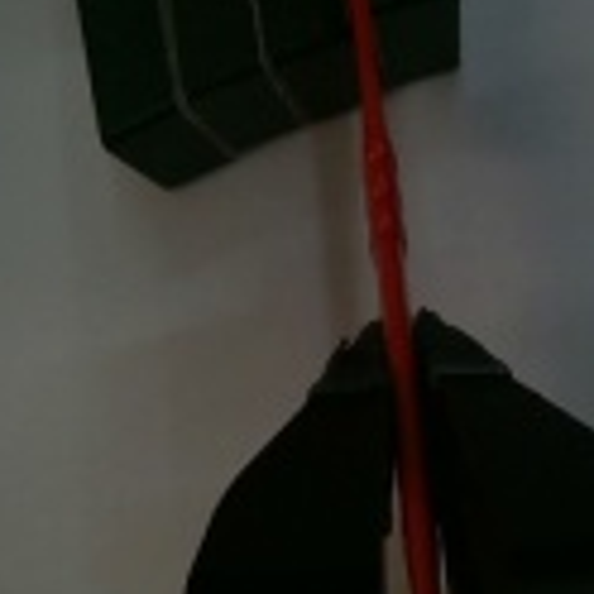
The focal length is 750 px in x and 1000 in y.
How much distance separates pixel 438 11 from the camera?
160 mm

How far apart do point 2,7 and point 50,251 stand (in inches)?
2.32

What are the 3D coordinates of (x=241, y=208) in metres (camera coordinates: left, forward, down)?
(0.015, 0.206, -0.018)

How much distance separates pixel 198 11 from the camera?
0.17 meters

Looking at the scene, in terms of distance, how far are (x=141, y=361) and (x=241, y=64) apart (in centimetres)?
7.5

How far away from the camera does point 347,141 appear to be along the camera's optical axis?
19.9cm

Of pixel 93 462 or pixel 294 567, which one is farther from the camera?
pixel 93 462

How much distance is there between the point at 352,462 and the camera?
0.09 meters

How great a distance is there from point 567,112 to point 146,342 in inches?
4.78

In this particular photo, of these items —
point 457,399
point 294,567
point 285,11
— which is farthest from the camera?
point 285,11

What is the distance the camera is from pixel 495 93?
0.19 m

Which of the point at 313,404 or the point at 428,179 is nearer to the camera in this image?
the point at 313,404

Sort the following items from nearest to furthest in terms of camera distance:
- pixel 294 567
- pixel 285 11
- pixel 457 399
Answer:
pixel 294 567, pixel 457 399, pixel 285 11

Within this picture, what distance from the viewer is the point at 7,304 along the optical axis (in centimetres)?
22.4

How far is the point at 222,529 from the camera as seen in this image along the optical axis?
0.265 feet

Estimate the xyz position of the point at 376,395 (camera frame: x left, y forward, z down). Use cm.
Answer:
(-1.1, 10.7, 1.1)

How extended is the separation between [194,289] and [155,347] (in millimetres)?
16

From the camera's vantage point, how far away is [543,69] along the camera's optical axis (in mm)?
185

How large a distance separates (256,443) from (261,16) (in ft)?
0.27

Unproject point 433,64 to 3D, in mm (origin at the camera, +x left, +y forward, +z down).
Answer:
(-34, 183, -43)

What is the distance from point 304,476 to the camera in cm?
8.9

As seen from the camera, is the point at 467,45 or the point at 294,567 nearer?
the point at 294,567
